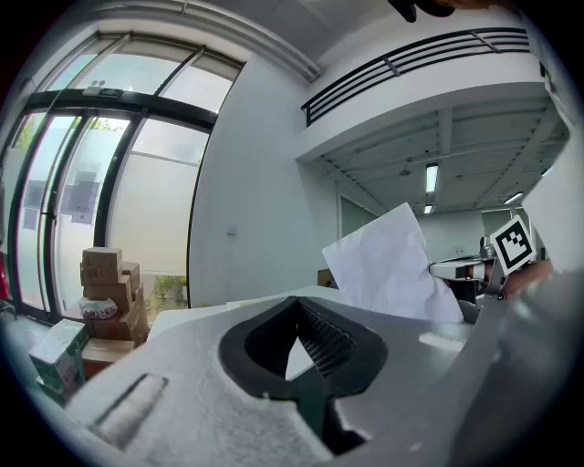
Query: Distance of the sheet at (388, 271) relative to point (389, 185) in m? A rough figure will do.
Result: About 3.6 meters apart.
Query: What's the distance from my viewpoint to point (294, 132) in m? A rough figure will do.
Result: The depth is 1.9 meters.
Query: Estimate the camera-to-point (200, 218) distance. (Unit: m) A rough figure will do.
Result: I'd estimate 1.1 meters.
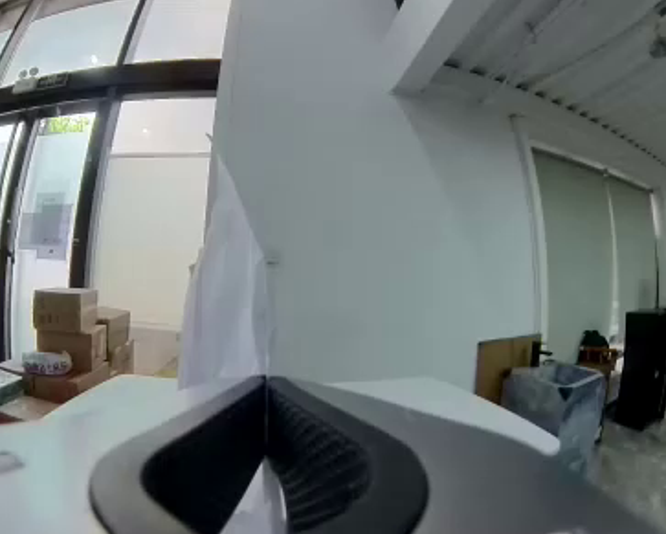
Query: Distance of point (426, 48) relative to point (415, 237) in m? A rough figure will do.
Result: About 1.1 meters apart.
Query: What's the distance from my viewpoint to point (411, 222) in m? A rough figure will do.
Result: The depth is 1.7 meters.
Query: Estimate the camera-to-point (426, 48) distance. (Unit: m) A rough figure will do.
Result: I'd estimate 1.3 meters.
